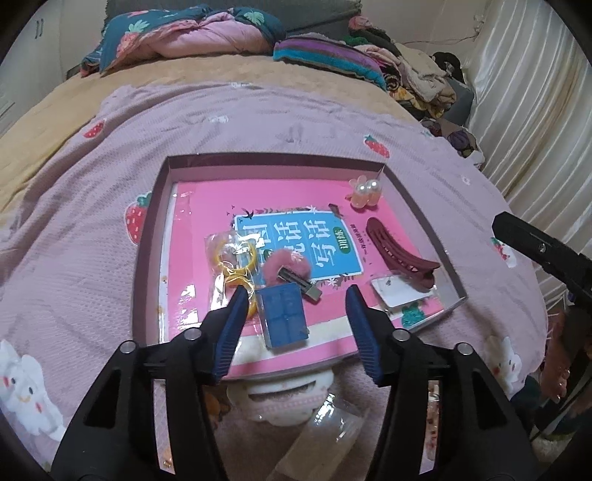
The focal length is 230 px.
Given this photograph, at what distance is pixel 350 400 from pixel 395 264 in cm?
14.7

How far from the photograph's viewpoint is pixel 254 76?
0.60 metres

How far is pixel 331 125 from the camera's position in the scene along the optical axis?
0.43 m

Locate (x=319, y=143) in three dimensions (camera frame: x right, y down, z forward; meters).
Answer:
(0.042, -0.162, 0.373)

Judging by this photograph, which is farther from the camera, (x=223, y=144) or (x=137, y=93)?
(x=137, y=93)

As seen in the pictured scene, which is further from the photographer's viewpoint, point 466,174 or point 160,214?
point 466,174

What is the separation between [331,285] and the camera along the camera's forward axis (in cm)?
21.0

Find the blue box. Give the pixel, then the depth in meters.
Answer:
(284, 320), 0.151 meters

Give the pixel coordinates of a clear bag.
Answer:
(326, 426)

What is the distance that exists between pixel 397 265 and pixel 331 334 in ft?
0.35

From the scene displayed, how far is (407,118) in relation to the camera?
690mm

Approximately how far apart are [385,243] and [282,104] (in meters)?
0.38

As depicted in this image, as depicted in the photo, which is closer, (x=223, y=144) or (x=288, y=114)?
(x=223, y=144)

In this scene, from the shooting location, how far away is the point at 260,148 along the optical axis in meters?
0.32

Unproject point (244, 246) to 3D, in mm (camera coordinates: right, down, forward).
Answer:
(-45, 9, 196)

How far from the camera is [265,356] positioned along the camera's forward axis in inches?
6.19

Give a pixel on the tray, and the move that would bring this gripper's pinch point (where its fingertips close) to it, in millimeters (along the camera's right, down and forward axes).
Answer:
(276, 161), offset (-24, -127, 141)

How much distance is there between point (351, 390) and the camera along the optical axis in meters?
0.15

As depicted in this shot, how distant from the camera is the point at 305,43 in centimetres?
81.1

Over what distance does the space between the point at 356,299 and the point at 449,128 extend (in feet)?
5.88
